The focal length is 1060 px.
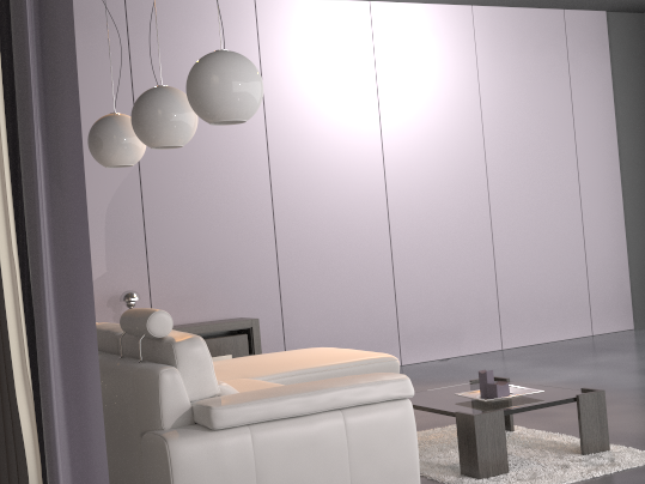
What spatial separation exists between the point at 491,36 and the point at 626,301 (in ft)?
9.08

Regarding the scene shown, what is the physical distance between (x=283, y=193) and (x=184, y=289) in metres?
1.07

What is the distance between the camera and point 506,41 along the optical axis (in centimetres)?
923

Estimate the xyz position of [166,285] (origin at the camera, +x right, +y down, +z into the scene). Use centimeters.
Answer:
(-112, 32, 791)

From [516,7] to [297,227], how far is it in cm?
290

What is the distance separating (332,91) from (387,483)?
16.8 ft

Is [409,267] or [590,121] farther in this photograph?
[590,121]

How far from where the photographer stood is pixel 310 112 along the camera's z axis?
27.7 feet

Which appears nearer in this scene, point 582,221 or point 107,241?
point 107,241

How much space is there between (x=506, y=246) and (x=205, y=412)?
5885 millimetres

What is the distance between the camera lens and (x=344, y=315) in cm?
848

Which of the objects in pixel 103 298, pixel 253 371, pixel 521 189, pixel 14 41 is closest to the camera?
pixel 14 41

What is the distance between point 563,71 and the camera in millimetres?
9479

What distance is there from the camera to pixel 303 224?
8.36 metres

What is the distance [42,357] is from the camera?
188 cm

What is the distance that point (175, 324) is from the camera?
312 inches

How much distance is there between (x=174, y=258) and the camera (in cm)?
793

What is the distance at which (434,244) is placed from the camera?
8848 millimetres

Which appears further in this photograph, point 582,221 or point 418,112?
point 582,221

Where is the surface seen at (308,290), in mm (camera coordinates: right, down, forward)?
(-107, 378, 8358)

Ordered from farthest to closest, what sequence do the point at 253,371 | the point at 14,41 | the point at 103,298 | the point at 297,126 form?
the point at 297,126
the point at 103,298
the point at 253,371
the point at 14,41

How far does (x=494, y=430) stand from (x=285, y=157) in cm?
431

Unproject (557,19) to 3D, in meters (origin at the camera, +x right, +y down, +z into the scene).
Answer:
(2.13, -2.02, 9.47)
